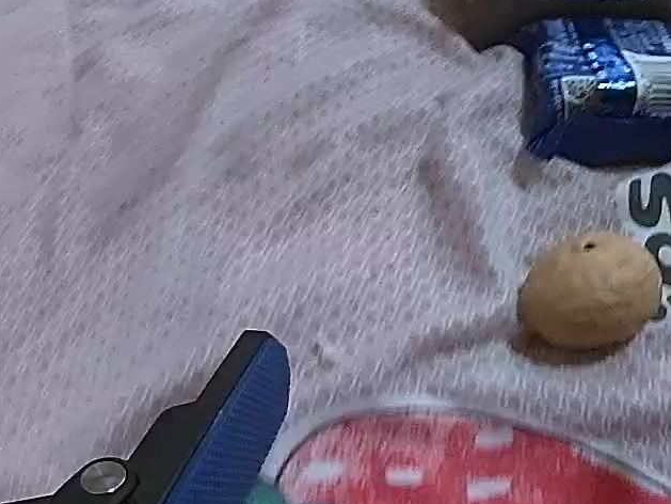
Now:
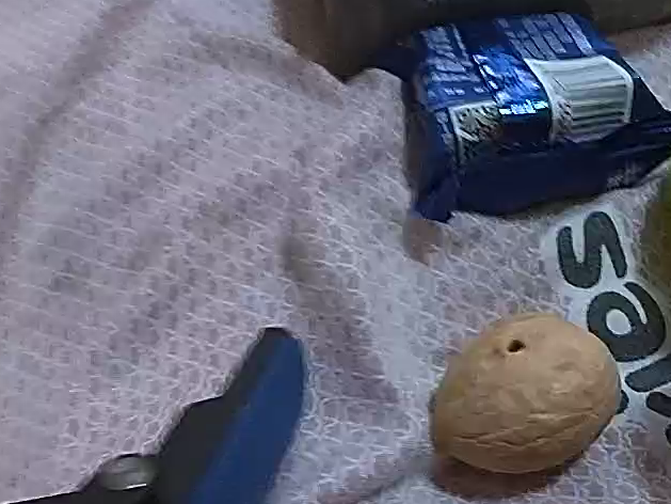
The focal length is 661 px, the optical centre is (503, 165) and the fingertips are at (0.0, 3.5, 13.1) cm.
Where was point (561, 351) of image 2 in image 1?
[622, 252]
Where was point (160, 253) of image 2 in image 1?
[323, 157]
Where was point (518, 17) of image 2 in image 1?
[621, 19]
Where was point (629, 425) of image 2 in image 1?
[665, 330]
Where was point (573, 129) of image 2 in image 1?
[651, 106]
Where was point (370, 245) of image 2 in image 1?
[489, 170]
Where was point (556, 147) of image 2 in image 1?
[637, 117]
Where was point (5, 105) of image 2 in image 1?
[192, 32]
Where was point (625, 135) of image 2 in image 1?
out of view
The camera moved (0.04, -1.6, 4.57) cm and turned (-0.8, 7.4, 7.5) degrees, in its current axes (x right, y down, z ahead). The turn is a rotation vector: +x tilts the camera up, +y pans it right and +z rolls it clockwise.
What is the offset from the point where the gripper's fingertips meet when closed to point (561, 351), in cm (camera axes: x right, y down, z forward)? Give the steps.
Match in image 1: (622, 252)
Lens distortion: small
With the camera's turn undone = (622, 252) rotated by (0.8, -7.4, -7.5) degrees = (545, 231)
Disparity in y = 231 - 351 = -120 px
Pixels from centre = 231 - 165 = 66 px
Depth = (focal length * move down - pixels from centre * move ahead) / disparity = (661 * (-1.6) - 66 * 4.57) / (-120) = (-1057.6 - 301.62) / (-120) = -1359.22 / (-120) = 11.3 cm
Right of the camera = (x - centre x) * depth / focal length = (561 - 503) * 11.3 / 661 = 1.0 cm
Down from the camera = (y - centre y) * depth / focal length = (351 - 165) * 11.3 / 661 = 3.2 cm
Offset = (right, down, depth) - fingertips = (1.0, 3.2, 11.3) - (0.0, 3.5, 13.1) = (1.0, -0.3, -1.8) cm
Between the fingers? yes
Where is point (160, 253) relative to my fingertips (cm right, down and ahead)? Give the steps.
Match in image 1: (323, 157)
Lens distortion: too large to triangulate
Depth by eye: about 13.1 cm
Right of the camera: about -7.6 cm
Down from the camera: about 1.9 cm
Offset = (right, down, depth) - fingertips = (-7.6, 1.9, 13.1) - (0.0, 3.5, 13.1) = (-7.6, -1.6, 0.0) cm
Between the fingers? no
